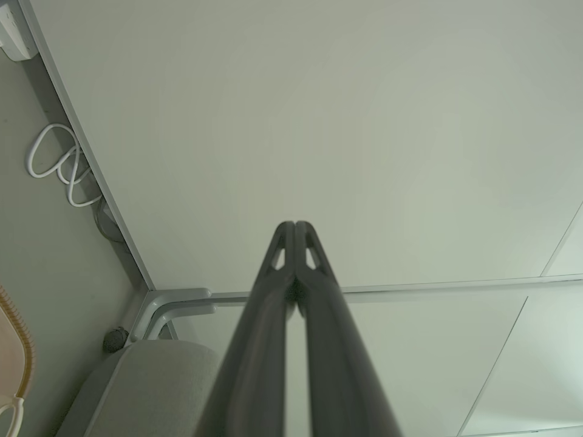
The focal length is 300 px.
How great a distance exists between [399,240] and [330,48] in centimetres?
49.1

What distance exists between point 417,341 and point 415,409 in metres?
0.550

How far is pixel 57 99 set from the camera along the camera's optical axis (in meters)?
0.643

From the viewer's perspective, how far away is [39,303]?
58.7 cm

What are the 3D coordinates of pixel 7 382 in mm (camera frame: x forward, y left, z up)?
(381, 367, -213)

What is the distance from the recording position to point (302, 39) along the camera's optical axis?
1.676ft

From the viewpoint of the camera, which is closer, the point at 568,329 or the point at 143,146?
the point at 143,146

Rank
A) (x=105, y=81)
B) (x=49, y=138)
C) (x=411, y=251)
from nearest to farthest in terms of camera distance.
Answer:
1. (x=105, y=81)
2. (x=49, y=138)
3. (x=411, y=251)

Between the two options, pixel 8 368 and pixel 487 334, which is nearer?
pixel 8 368

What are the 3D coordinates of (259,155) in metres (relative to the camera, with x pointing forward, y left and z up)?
(0.640, 0.069, 0.136)

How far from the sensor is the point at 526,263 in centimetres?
82.0

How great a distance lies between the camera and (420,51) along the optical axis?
51.7cm

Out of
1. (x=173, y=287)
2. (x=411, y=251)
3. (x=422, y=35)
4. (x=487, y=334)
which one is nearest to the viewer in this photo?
(x=422, y=35)

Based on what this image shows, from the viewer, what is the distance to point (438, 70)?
535 millimetres

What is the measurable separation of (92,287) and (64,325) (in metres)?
0.112

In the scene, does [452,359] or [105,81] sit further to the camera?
[452,359]

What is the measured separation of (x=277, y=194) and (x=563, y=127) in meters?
0.636

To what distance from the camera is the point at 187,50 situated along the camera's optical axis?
523mm

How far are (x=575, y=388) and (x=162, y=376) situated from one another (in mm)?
1678

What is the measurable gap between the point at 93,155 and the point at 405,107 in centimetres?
66.0

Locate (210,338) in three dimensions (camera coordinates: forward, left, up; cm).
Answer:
(105.0, 28.0, -41.7)

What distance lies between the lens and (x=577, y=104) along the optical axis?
1.839ft

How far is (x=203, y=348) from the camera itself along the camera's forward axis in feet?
2.325
